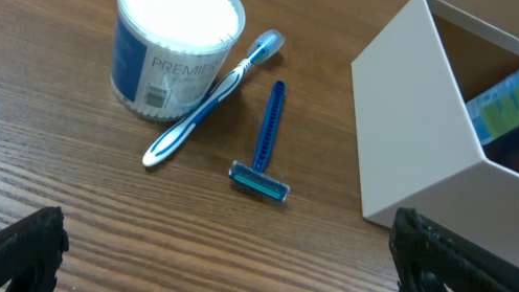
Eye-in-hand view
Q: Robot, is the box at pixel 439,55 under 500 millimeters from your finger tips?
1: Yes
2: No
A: 1
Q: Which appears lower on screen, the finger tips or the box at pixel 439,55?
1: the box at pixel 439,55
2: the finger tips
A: 2
